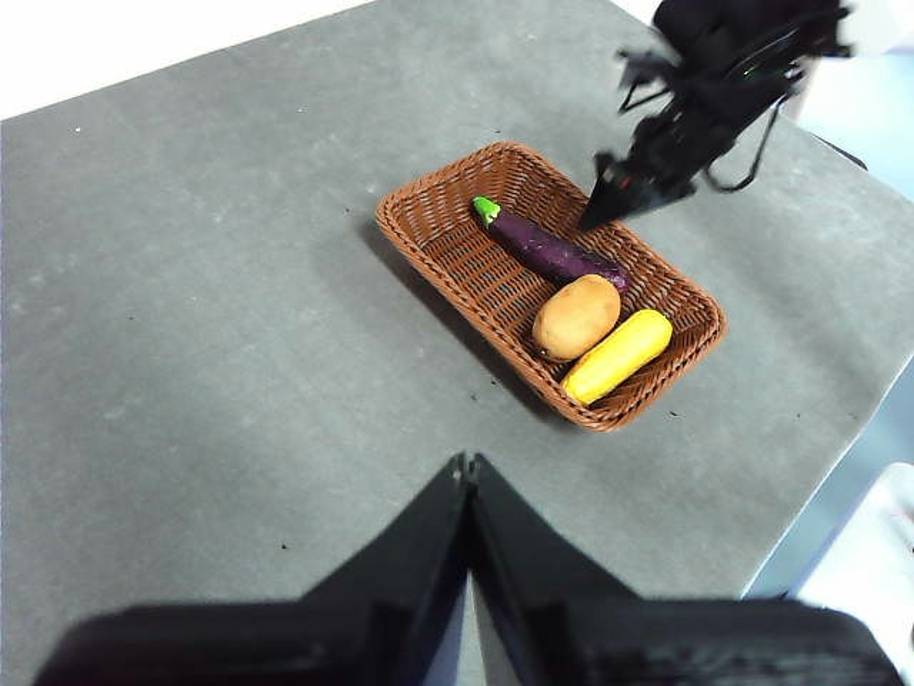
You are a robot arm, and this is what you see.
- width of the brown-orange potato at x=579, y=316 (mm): 57
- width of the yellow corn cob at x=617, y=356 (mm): 38
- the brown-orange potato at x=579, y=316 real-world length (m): 0.09
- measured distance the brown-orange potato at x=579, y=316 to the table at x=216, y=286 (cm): 33
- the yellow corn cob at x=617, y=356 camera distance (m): 0.54
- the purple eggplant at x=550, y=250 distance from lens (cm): 62
